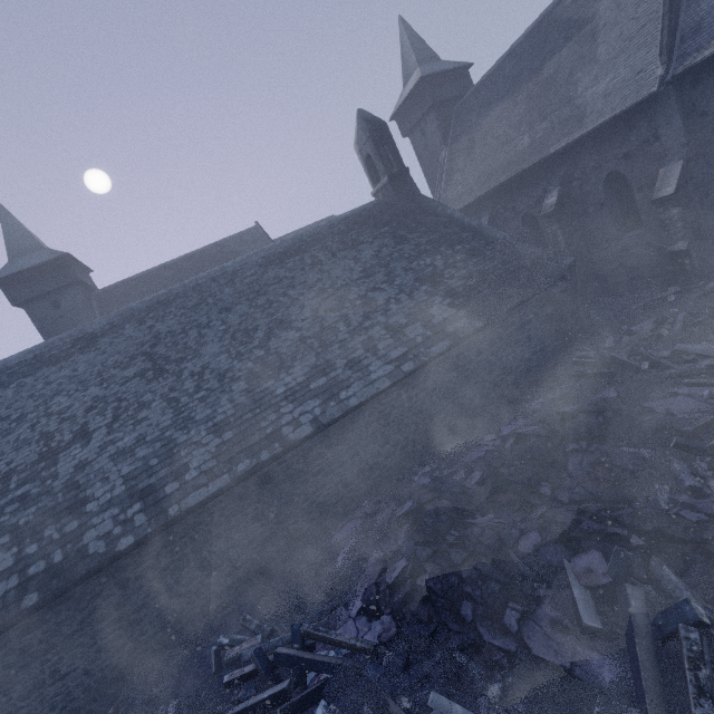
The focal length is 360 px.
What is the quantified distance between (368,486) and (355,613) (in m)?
3.73

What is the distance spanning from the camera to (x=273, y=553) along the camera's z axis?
9.70 meters

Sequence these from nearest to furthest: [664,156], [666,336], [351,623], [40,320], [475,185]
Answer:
[351,623] → [666,336] → [664,156] → [475,185] → [40,320]

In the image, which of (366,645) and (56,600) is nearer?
(366,645)

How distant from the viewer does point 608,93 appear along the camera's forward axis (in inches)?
522

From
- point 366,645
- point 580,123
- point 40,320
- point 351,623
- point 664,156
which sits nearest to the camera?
point 366,645

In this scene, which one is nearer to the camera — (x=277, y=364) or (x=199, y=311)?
(x=277, y=364)

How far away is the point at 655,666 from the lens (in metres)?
4.18

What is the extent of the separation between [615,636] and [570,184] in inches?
659

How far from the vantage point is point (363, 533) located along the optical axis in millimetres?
9109

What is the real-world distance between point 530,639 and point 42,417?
13.7 m

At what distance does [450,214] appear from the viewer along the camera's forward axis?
1602cm

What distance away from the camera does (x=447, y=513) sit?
773 centimetres

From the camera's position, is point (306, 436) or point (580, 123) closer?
point (306, 436)

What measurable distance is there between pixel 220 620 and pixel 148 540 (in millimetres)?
2772

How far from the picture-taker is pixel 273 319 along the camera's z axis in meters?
12.8

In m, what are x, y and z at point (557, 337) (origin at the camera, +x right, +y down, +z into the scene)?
(7.45, -0.73, 13.27)

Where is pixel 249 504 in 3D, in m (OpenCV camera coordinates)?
(-2.85, 3.91, 9.45)

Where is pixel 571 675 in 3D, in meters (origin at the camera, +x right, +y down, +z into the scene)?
(2.69, 3.99, 4.47)

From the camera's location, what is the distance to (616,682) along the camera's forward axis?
436 cm

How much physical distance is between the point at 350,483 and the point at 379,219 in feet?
38.6

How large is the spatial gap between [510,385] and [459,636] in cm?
862

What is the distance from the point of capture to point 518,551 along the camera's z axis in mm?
6387
